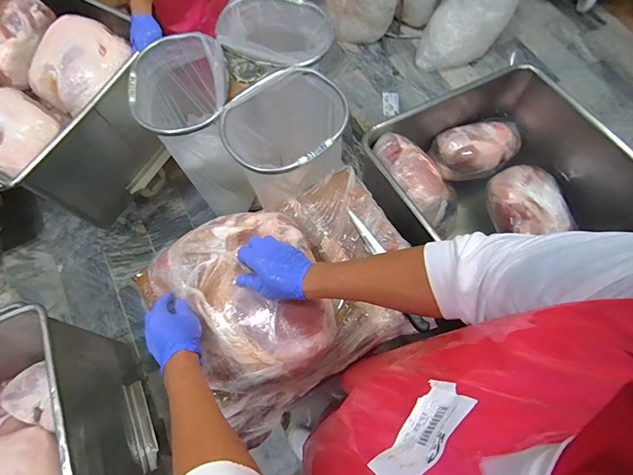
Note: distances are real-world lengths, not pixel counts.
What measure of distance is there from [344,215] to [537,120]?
77.3 cm

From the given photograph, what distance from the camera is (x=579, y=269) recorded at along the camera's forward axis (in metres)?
0.290

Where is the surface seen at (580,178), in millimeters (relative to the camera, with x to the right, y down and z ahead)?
(823, -184, 1097)

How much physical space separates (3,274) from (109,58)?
41.70 inches

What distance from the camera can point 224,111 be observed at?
0.938 metres

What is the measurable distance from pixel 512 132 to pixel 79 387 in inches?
60.36

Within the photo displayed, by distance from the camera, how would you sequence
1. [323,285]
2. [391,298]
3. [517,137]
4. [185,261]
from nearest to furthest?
[391,298], [323,285], [185,261], [517,137]

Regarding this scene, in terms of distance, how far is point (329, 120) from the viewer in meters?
1.119

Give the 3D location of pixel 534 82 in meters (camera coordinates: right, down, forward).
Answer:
(0.708, -0.504, 1.147)

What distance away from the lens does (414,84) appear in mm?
1937

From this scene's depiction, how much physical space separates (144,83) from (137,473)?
3.628ft

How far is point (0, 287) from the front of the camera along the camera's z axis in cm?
148.1

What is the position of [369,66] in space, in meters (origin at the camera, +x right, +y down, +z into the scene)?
(0.298, -0.957, 1.972)

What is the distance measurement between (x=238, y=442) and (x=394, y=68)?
201.6cm

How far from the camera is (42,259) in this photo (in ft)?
5.071

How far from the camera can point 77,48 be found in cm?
105.8

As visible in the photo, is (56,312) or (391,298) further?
(56,312)

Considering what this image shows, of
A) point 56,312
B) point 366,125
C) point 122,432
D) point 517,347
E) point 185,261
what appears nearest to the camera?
point 517,347

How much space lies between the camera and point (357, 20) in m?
1.904

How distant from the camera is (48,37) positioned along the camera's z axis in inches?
40.69

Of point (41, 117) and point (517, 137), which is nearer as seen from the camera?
point (41, 117)

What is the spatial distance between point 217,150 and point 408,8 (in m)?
1.505

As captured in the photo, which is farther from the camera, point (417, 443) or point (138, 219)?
point (138, 219)
